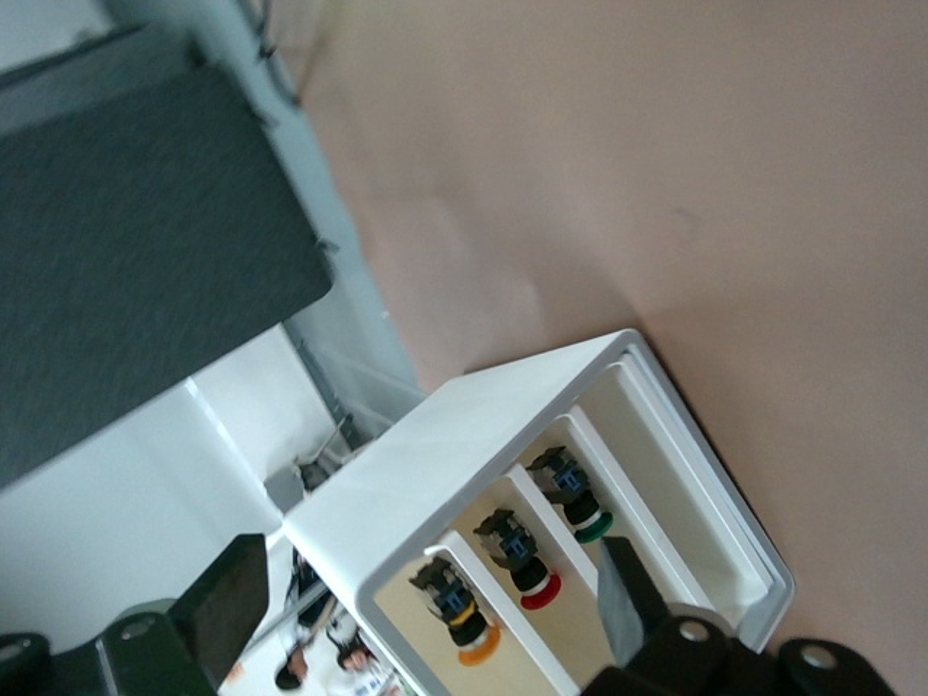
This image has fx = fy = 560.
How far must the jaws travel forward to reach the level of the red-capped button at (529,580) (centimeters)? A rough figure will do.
28
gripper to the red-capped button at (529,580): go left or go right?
right
